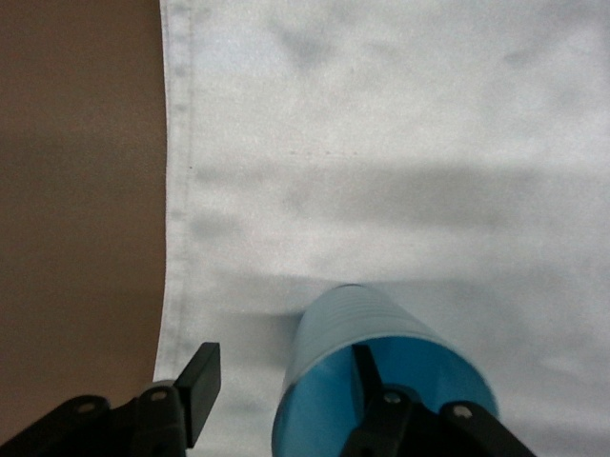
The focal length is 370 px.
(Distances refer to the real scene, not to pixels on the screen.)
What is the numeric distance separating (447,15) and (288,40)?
78 mm

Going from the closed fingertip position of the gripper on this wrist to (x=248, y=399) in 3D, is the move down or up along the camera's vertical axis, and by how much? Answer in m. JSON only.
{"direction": "down", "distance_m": 0.028}

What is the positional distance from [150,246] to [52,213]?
0.171 ft

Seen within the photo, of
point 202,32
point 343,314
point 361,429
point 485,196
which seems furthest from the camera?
point 485,196

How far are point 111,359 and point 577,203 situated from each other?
0.266m

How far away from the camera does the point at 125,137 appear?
18.5 centimetres

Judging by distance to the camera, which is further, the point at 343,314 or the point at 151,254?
the point at 151,254

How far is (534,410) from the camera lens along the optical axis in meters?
0.206

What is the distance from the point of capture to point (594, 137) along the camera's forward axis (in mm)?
189

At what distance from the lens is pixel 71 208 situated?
19.0cm

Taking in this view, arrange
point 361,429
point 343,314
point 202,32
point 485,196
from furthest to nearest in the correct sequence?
1. point 485,196
2. point 202,32
3. point 343,314
4. point 361,429

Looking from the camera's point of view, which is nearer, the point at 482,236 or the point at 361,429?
the point at 361,429

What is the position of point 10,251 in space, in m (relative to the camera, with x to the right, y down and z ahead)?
(-0.157, 0.010, 0.192)

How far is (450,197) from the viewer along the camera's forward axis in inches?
7.54

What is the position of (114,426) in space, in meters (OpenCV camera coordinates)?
(-0.056, 0.056, 0.106)

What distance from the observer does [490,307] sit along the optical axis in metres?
0.200

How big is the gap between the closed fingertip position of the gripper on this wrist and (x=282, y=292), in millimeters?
44

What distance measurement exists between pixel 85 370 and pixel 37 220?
0.086 metres

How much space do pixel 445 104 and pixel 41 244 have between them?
221mm

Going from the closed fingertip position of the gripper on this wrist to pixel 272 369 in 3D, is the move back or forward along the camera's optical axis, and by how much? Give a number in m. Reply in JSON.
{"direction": "forward", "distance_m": 0.035}

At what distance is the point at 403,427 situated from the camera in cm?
9.8

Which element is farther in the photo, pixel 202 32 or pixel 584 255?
pixel 584 255

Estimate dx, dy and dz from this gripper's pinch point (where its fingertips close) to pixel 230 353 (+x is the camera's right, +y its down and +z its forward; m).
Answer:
(-0.031, 0.003, 0.033)

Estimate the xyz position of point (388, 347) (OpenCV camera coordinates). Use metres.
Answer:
(0.043, 0.061, 0.196)

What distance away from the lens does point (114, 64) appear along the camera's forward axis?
180 mm

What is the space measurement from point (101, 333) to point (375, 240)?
0.515ft

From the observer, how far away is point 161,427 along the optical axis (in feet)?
0.300
